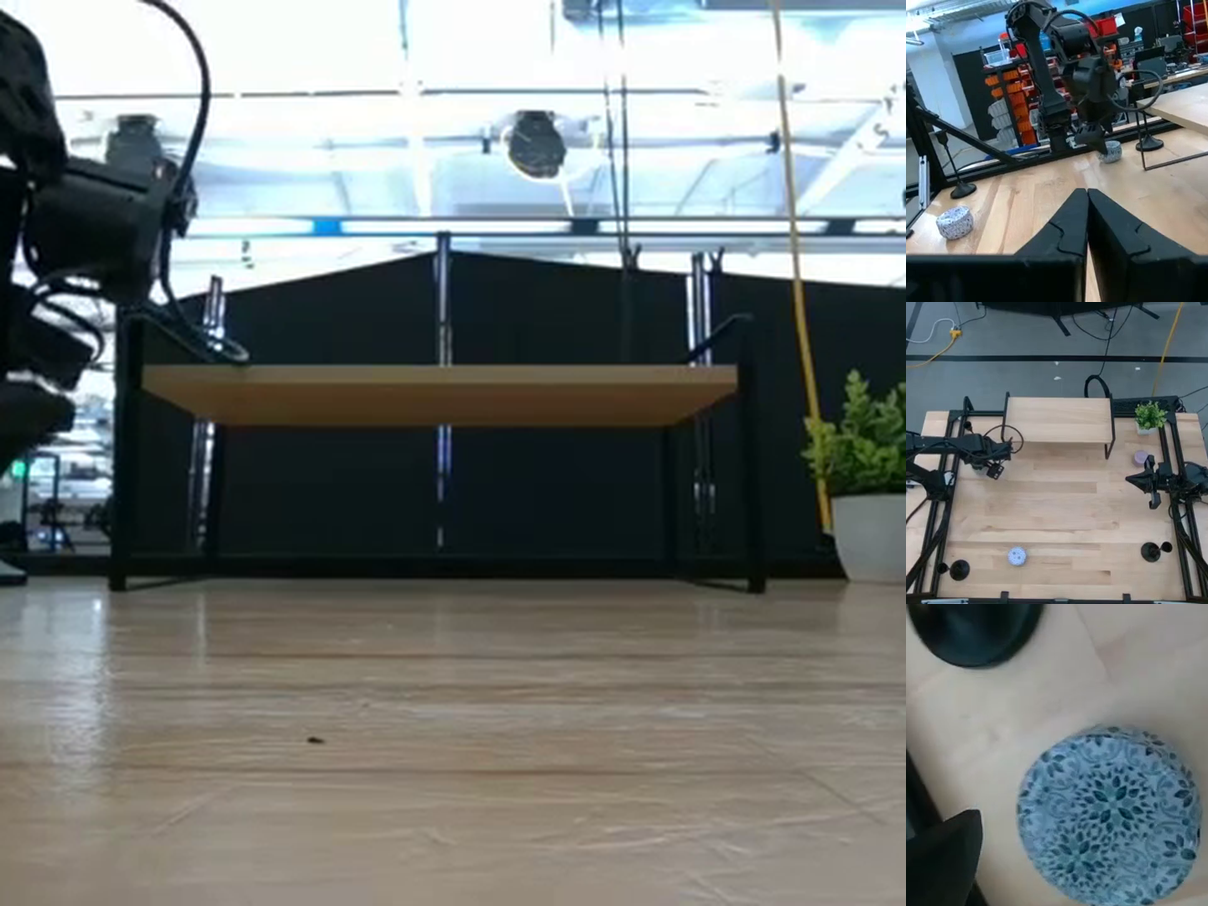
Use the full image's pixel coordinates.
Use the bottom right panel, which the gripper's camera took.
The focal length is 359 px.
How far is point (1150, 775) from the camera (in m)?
0.116
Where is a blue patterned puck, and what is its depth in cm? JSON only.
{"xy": [1111, 814], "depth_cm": 12.3}
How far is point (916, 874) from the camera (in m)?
0.071
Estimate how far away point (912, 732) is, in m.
0.194
